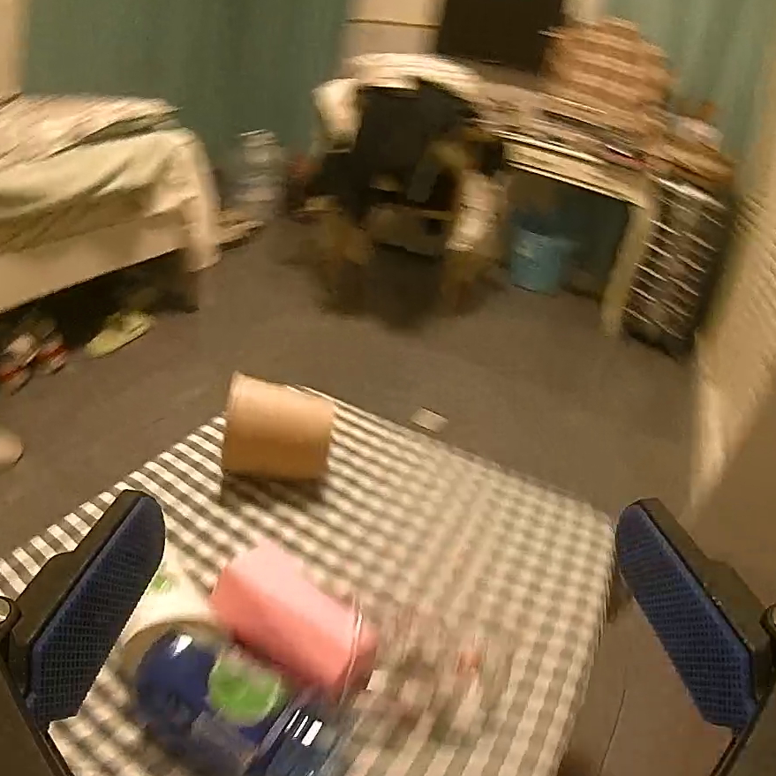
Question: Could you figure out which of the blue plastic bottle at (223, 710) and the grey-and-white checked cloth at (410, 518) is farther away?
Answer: grey-and-white checked cloth

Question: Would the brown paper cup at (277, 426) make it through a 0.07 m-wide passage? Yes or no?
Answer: no

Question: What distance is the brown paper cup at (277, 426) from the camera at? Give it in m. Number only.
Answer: 0.433

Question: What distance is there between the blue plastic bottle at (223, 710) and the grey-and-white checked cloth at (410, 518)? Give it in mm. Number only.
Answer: 256

